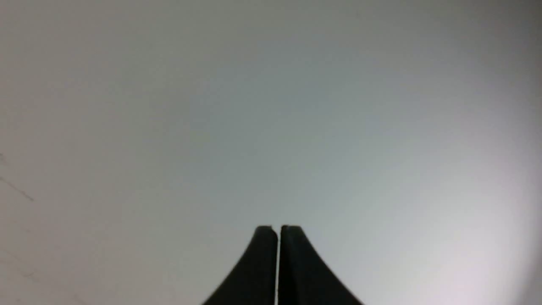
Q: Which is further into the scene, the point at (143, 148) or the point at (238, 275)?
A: point at (143, 148)
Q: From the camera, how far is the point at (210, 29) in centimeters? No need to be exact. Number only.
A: 42
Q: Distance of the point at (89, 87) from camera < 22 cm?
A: no
